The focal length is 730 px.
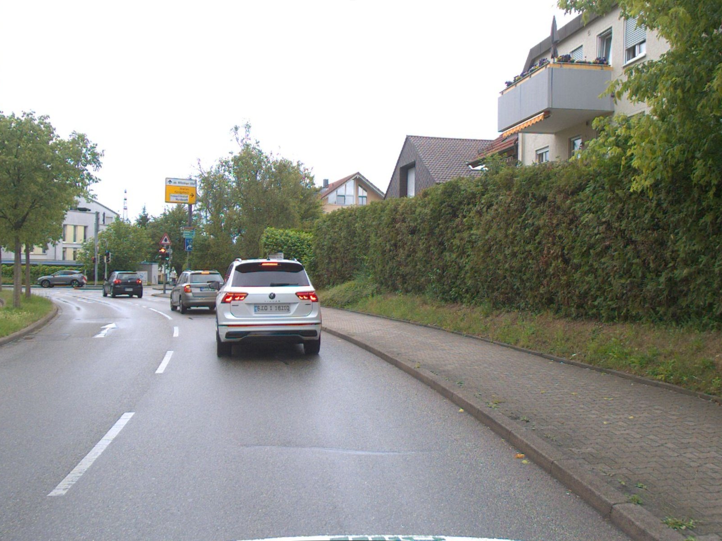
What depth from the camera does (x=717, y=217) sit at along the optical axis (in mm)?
8465

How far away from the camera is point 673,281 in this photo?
9.50 m

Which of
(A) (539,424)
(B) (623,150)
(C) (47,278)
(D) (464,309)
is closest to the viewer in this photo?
(A) (539,424)

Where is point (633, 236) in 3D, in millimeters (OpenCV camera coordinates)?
(3728, -446, 10029)

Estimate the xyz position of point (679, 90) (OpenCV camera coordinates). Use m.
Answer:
(3.21, -1.73, 7.37)

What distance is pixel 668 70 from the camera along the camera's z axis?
7.55 m

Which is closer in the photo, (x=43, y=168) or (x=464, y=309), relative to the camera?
(x=464, y=309)

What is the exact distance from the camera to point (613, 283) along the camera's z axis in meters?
10.9

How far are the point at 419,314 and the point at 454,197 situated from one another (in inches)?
118

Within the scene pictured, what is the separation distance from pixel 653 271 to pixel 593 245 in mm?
1754

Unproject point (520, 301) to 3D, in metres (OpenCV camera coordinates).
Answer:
(3.09, 0.57, 14.16)

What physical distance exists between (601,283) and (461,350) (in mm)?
2509

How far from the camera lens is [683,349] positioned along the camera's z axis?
900cm

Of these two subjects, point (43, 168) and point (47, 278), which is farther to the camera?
point (47, 278)

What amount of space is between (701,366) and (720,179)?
202cm

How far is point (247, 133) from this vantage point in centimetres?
4613

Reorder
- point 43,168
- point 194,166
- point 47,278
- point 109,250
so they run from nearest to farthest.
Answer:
point 43,168, point 194,166, point 47,278, point 109,250

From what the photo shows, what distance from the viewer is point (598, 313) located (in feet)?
38.0

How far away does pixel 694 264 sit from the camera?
29.7 ft

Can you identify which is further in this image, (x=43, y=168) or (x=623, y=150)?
(x=43, y=168)

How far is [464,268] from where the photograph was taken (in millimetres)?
16950

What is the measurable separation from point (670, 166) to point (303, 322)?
19.4ft

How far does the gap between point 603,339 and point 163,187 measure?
38544mm
